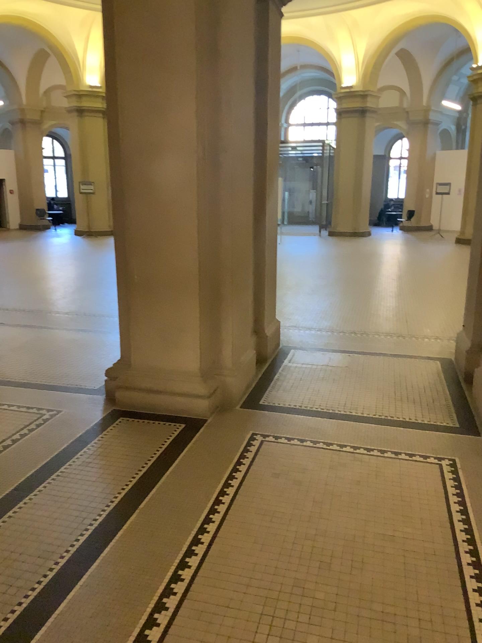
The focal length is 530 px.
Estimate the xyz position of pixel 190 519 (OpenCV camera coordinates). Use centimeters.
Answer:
(-23, 97, 252)

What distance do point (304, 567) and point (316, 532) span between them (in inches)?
9.8

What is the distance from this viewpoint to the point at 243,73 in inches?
145

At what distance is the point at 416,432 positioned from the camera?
348cm

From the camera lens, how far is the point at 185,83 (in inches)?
132

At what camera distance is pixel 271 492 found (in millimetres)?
2768

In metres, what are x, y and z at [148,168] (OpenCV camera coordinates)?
(-0.60, -0.96, 3.50)

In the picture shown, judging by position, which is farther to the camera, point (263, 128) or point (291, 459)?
point (263, 128)

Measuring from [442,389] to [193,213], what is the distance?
2.35 meters

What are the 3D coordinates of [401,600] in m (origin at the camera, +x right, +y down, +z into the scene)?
(0.62, 1.09, 2.03)

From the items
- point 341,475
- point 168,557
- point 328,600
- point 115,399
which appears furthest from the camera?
point 115,399

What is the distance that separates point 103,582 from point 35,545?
0.42 metres

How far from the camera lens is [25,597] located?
2.02 meters

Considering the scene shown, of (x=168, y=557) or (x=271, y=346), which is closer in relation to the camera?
(x=168, y=557)

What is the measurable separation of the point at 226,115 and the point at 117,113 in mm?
734

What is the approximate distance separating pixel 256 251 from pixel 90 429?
1.74 m

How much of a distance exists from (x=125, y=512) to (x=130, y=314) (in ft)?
5.07

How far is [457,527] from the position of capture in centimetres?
246

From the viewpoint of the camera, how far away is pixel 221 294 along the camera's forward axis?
3.90 m

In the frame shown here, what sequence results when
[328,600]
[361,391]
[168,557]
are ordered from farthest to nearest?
[361,391] → [168,557] → [328,600]

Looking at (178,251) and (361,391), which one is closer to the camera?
(178,251)

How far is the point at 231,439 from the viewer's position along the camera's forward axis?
3.35 meters

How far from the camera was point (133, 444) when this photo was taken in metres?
3.28
